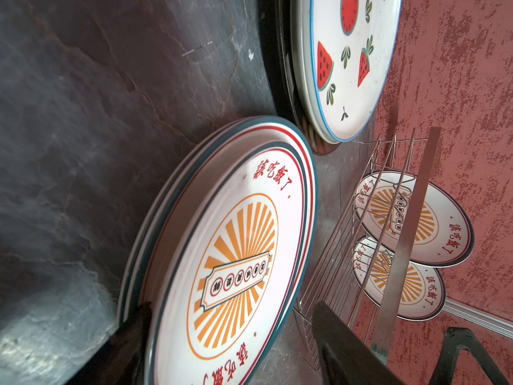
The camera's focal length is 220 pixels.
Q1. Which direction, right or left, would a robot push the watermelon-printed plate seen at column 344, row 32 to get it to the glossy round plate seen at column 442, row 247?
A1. right

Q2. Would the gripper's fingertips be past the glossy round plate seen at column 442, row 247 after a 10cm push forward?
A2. no

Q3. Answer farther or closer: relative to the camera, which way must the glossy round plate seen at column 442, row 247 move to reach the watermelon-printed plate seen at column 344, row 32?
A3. closer

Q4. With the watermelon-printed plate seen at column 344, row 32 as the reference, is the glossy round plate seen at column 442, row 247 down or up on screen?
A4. down

